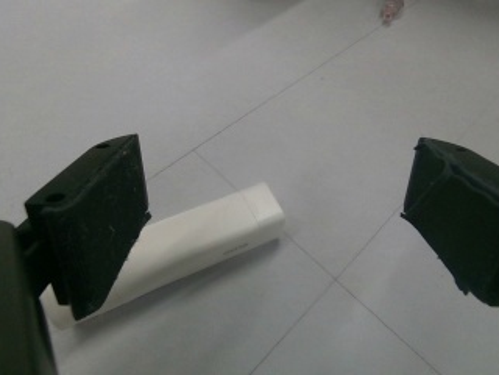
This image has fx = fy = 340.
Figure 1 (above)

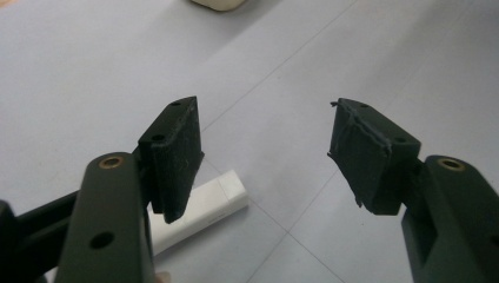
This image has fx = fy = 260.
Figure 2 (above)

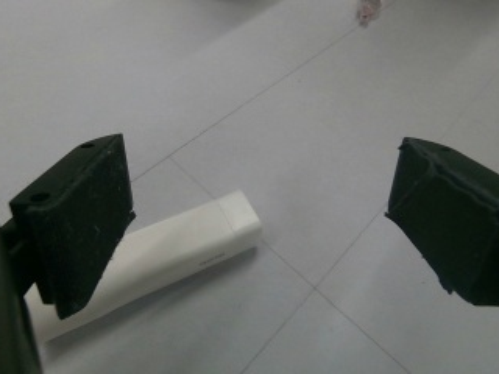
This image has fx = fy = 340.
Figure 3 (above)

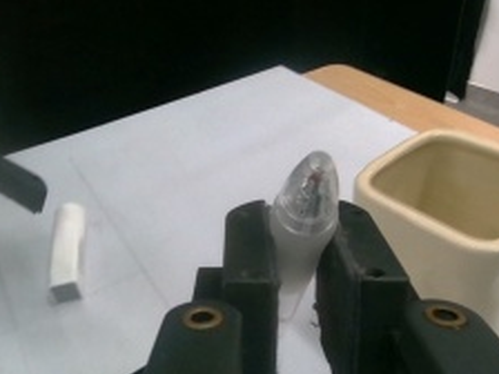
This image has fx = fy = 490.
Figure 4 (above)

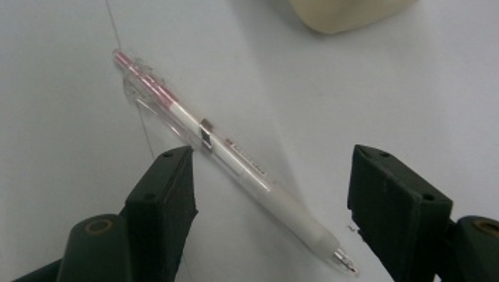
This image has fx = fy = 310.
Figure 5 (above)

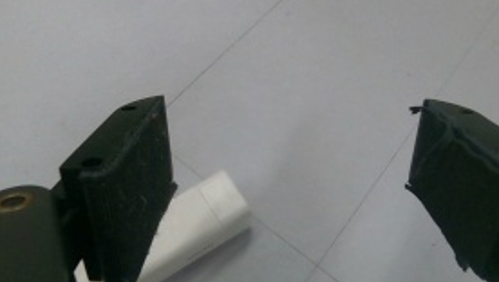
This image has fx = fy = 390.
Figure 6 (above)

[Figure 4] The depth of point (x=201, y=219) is sixteen inches.
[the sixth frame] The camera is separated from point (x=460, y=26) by eight inches.
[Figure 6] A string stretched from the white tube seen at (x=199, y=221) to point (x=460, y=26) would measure six inches.
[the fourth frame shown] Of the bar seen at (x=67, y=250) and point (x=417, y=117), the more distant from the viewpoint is point (x=417, y=117).
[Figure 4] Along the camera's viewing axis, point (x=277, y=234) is four inches out.
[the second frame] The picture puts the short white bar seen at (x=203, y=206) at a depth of six inches.
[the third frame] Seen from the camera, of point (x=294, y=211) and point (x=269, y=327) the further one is point (x=294, y=211).
